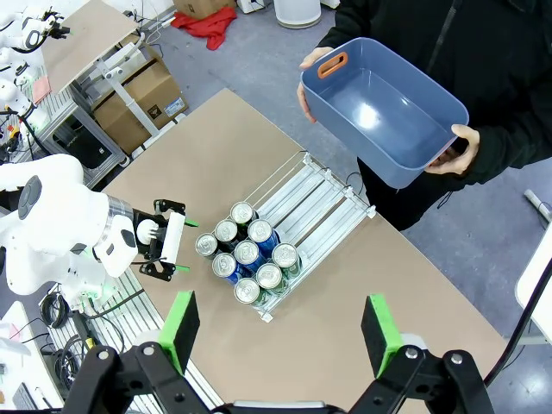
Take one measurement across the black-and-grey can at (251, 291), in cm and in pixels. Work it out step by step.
Physical size ~ 4.8 cm
Edges: (241, 302), (258, 285)
Apparent size = sqrt((258 - 241)**2 + (302 - 285)**2) = 24 px
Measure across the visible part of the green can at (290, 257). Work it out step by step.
Physical size ~ 4.6 cm
Edges: (278, 267), (297, 253)
Apparent size = sqrt((297 - 278)**2 + (267 - 253)**2) = 24 px
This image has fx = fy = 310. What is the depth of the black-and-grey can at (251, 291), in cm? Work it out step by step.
Depth = focal length * physical size / apparent size = 310 * 4.8 / 24 = 62.0 cm
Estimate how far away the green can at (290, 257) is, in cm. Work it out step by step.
Depth = focal length * physical size / apparent size = 310 * 4.6 / 24 = 59.4 cm
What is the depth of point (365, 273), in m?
0.707
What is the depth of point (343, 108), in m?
0.616
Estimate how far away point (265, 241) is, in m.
0.642
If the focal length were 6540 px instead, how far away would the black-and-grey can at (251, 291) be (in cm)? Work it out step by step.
Depth = focal length * physical size / apparent size = 6540 * 4.8 / 24 = 1308.0 cm
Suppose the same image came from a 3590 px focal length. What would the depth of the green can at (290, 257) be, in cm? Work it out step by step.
Depth = focal length * physical size / apparent size = 3590 * 4.6 / 24 = 688.1 cm
